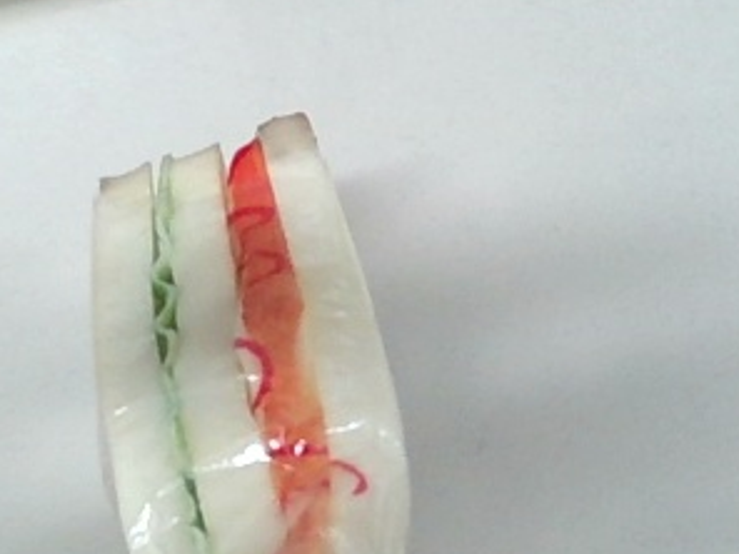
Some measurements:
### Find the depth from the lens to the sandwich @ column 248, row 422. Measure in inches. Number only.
6.0

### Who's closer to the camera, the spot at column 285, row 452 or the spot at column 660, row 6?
spot at column 285, row 452

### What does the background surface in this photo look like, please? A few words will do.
A plain, pale grey-white surface

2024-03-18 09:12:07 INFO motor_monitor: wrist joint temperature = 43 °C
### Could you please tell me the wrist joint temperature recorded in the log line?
43 °C

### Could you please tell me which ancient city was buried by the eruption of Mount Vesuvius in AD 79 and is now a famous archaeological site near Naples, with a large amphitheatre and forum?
Pompeii

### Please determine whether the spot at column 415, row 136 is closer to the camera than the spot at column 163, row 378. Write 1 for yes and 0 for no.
0

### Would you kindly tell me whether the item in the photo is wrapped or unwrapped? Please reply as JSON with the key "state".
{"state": "wrapped"}

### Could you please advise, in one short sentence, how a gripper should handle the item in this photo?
Grip it gently across its sides, as it looks soft and could be squashed.

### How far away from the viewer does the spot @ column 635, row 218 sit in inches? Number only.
12.9

